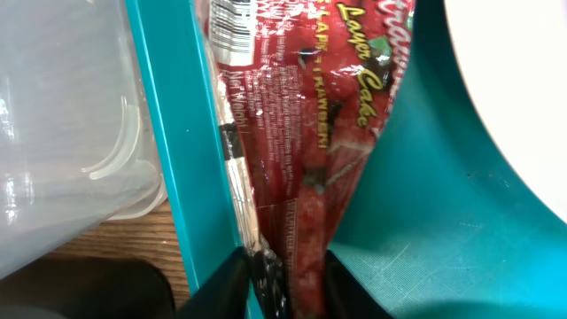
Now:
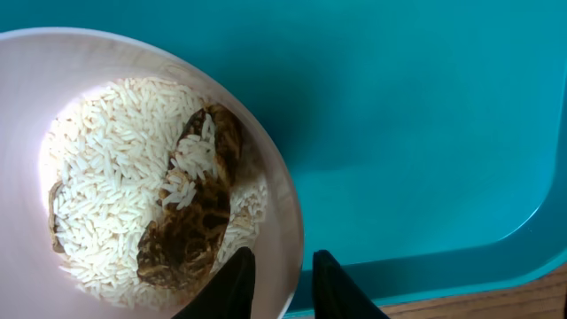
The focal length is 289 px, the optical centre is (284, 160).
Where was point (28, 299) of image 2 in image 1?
out of view
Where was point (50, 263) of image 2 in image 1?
out of view
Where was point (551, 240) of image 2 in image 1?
out of view
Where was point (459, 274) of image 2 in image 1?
out of view
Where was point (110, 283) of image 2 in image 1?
out of view
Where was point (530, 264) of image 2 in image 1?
out of view
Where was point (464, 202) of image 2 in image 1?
out of view
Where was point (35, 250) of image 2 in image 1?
out of view
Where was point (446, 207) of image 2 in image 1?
out of view
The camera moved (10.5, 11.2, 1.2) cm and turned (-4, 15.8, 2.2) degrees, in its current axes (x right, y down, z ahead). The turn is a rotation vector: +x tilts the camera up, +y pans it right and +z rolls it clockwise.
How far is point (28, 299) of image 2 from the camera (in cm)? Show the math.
Match in image 1: out of view, so can't triangulate
Depth by eye ≈ 10.9 cm
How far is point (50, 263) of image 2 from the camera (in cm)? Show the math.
Match in image 1: out of view, so can't triangulate
Depth by eye ≈ 11.5 cm
